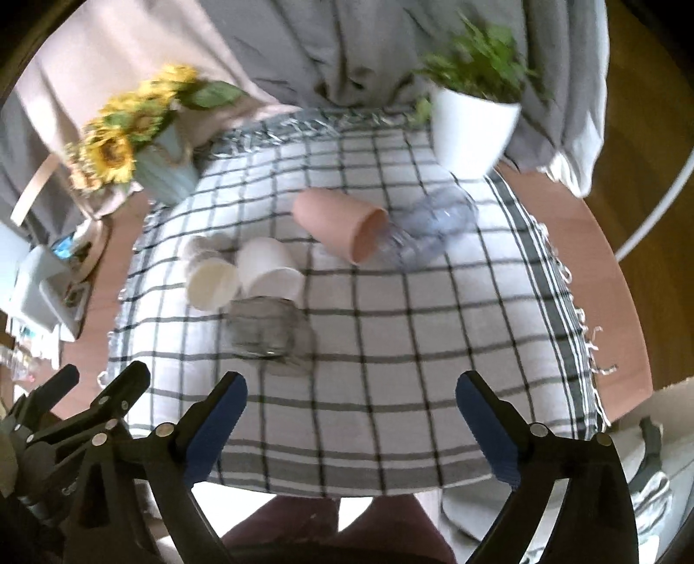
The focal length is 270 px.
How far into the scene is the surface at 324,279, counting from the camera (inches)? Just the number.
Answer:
12.8
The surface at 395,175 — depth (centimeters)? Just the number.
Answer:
39.9
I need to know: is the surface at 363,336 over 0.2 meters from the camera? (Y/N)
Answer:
Y.
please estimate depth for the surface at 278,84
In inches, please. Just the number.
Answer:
16.9
